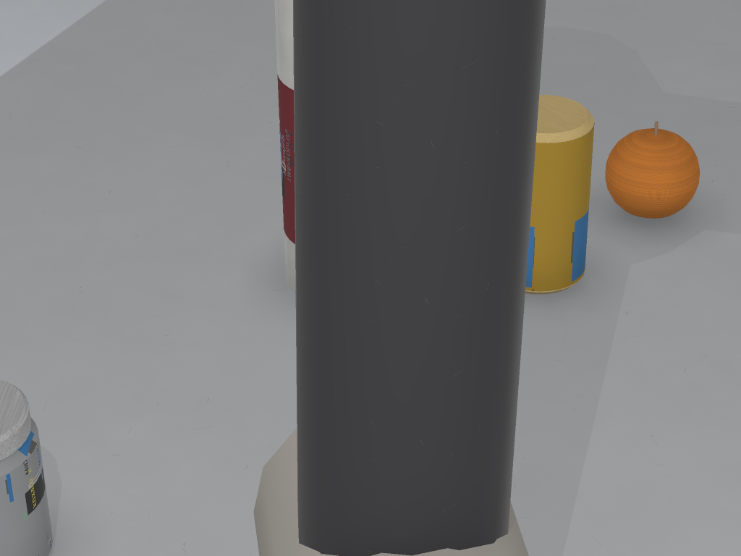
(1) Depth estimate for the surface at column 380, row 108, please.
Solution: 52.1 cm or so.
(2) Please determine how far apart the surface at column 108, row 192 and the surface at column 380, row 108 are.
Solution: I get 81.3 cm.
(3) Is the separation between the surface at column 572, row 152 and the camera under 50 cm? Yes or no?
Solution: no
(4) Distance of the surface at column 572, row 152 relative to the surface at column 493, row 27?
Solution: It's about 61.8 cm.
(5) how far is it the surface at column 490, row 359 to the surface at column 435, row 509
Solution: roughly 6.0 cm
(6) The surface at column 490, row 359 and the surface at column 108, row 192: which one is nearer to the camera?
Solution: That's the surface at column 490, row 359.
